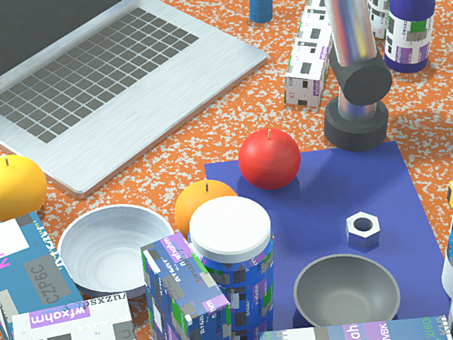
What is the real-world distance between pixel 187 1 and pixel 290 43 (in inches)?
6.76

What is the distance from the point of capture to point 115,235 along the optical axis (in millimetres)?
1065

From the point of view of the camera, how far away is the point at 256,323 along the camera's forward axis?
944mm

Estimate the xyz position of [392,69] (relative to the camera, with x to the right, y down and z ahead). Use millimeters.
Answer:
(208, -125, 1276)

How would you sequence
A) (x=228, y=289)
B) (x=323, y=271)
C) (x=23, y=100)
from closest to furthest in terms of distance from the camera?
(x=228, y=289)
(x=323, y=271)
(x=23, y=100)

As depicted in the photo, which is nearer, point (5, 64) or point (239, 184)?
point (239, 184)

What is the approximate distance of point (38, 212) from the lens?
43.72 inches

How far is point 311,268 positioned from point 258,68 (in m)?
0.366

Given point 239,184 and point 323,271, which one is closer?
point 323,271

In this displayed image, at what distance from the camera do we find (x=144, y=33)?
1.325 meters

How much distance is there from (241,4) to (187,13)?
0.075 meters

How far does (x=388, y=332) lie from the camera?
912mm

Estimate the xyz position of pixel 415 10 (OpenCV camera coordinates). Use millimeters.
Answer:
(224, -189, 1207)

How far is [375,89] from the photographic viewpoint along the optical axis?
110.8 cm

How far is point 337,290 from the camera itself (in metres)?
1.011

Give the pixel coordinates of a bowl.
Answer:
(345,291)

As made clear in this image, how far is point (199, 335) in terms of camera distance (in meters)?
0.799

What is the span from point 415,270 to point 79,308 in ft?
1.256
